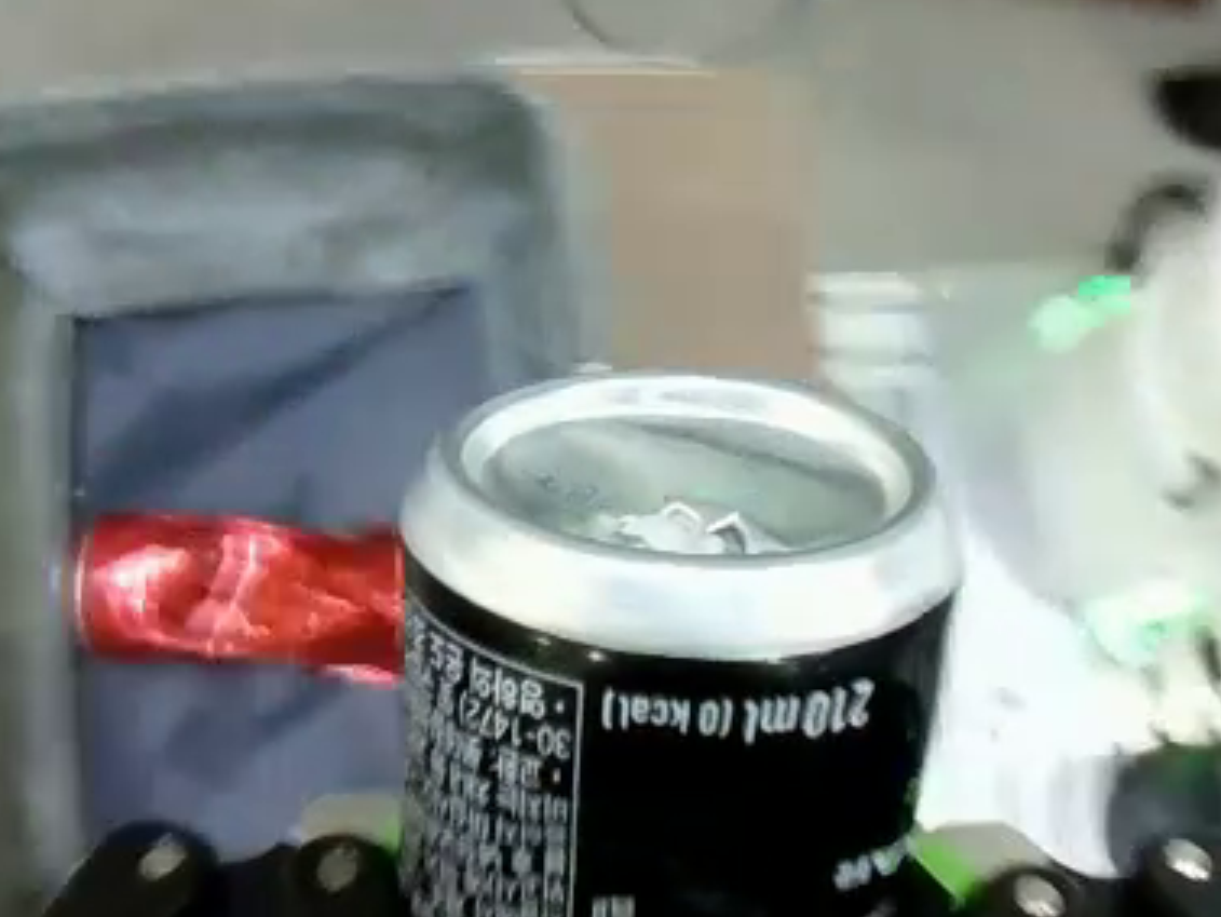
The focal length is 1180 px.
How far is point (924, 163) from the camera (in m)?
1.487
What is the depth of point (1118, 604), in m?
0.514
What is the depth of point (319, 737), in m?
0.400
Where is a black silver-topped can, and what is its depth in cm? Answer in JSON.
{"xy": [684, 578], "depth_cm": 8.5}
